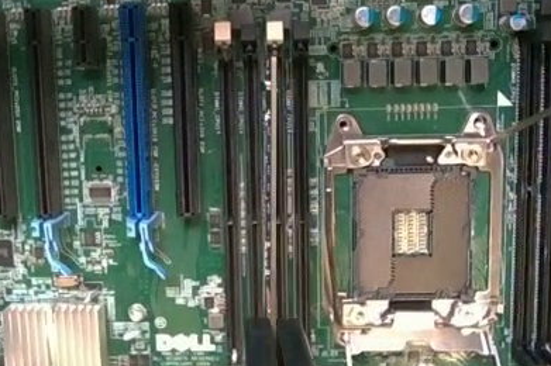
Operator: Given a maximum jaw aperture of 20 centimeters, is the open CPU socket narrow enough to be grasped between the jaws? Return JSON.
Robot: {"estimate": true}
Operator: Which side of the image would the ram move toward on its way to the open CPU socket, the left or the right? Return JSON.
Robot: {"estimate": "right"}
